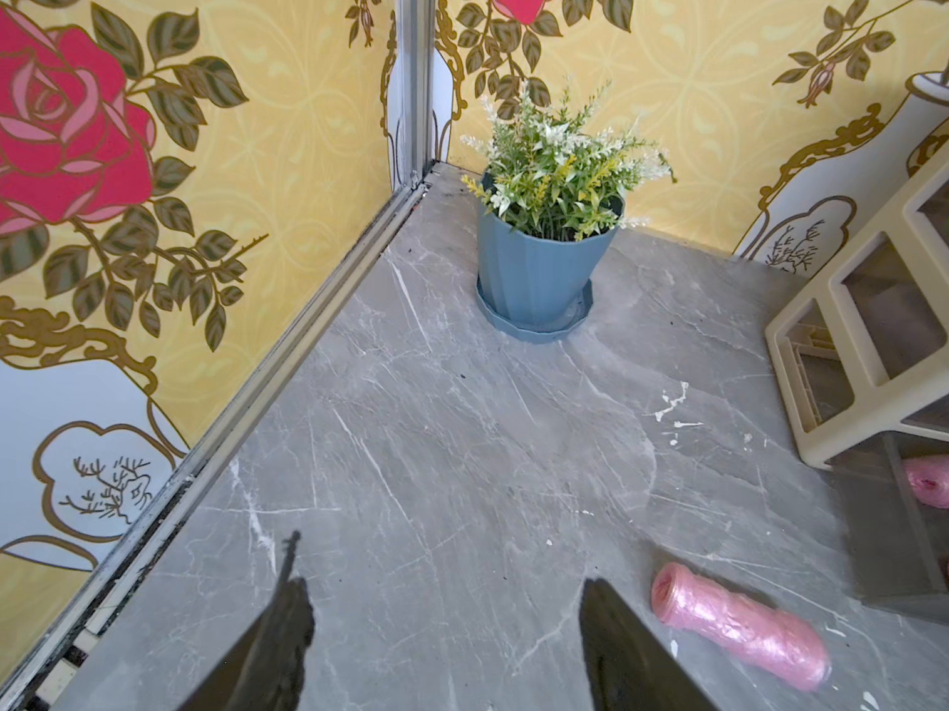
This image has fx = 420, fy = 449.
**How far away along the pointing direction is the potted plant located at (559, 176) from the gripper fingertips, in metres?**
0.29 m

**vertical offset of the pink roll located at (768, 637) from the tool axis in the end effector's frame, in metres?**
down: 0.19 m

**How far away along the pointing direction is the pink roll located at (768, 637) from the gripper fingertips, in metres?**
0.11 m

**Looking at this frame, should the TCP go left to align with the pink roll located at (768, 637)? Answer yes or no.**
no

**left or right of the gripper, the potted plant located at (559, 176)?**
right

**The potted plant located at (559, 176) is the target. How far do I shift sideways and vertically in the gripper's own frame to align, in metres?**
right: 0.09 m / up: 0.06 m

